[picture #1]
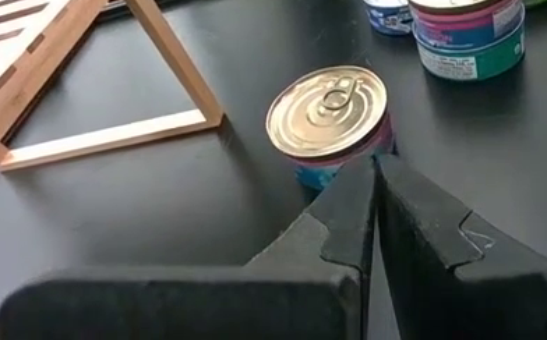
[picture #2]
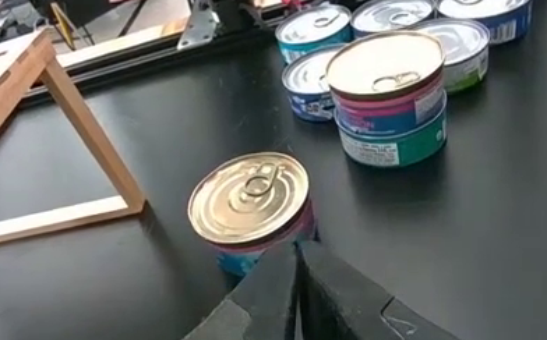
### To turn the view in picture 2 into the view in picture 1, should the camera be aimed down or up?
down

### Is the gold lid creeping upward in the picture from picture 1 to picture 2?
no

